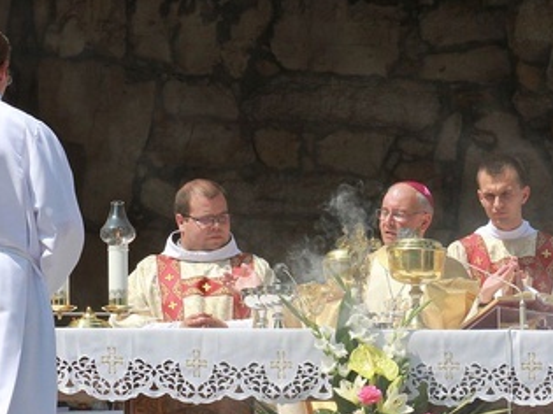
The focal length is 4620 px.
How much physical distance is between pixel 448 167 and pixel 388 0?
3.49 ft

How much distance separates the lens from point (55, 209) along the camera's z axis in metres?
14.9

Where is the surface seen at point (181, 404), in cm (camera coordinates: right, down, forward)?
(-35, 73, 1712)

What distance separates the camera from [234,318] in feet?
60.8

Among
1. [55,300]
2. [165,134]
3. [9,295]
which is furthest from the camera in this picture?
[165,134]

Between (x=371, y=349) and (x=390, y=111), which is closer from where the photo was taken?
(x=371, y=349)

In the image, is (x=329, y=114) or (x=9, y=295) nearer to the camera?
(x=9, y=295)

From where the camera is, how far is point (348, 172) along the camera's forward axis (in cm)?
2678

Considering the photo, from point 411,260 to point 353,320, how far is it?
112cm

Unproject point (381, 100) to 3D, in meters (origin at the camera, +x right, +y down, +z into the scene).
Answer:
(0.61, -0.62, 26.91)

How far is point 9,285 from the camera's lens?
14.8 metres

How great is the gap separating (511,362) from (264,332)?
2.90 feet

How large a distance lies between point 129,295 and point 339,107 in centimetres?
830

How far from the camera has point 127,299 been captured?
17469mm

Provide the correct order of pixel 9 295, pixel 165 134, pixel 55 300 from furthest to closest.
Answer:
pixel 165 134, pixel 55 300, pixel 9 295

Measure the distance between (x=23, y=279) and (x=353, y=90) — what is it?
1213cm

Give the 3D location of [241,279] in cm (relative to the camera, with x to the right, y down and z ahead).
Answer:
(-14, 30, 1879)

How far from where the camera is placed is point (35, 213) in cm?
1494

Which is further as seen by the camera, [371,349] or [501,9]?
[501,9]

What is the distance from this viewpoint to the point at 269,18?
2686 centimetres

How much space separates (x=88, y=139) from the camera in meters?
26.4

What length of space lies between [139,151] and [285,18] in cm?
122

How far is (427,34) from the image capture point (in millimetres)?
26982
